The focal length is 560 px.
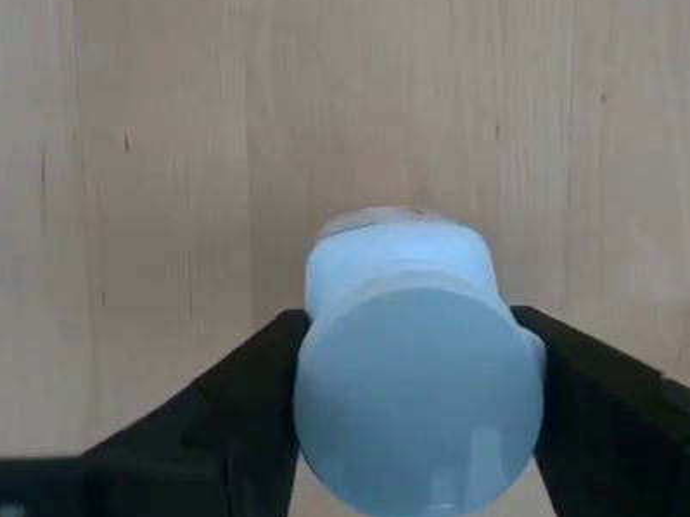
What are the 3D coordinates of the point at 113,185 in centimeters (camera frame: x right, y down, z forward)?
(-6.6, -2.1, 16.2)

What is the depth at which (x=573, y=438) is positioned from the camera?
0.081 m

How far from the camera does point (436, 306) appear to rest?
84 mm

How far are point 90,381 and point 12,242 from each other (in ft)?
0.152

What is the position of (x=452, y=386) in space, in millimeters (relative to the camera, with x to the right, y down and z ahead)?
(16, 19, 85)

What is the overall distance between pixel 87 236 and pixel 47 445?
0.066 m

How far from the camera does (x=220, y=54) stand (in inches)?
6.18

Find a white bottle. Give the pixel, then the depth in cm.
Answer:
(414, 386), 8.5 cm

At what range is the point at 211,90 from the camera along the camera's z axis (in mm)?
158

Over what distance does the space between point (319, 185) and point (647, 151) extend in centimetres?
9.7

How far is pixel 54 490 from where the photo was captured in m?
0.035

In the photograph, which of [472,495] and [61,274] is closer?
[472,495]

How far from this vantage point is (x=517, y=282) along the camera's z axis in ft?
0.548

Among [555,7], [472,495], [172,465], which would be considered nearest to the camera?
[172,465]

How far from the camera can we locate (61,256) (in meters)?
0.165

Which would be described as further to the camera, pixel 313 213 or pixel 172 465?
pixel 313 213

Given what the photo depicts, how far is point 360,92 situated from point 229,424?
0.382 ft

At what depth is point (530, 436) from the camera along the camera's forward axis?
87mm
